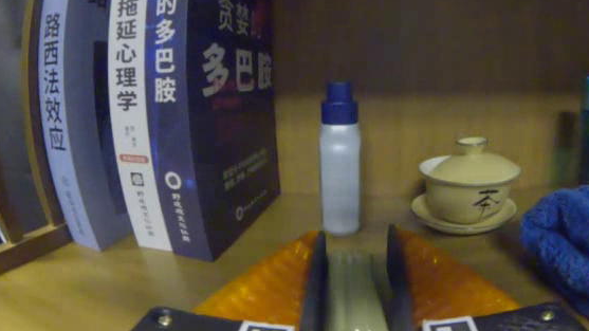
Input: Order the point at column 376, row 144 and the point at column 445, row 328 by distance to the camera: which is closest?
Output: the point at column 445, row 328
Input: quick q: the point at column 440, row 236 under 60cm from the cam? Reply YES or NO.
Output: YES
Input: How far back from the lens is the point at column 281, row 115 in centimetres?
Output: 35.2cm
Input: Which object, the point at column 178, row 319 or the point at column 370, row 150, has more distance to the camera?
Output: the point at column 370, row 150
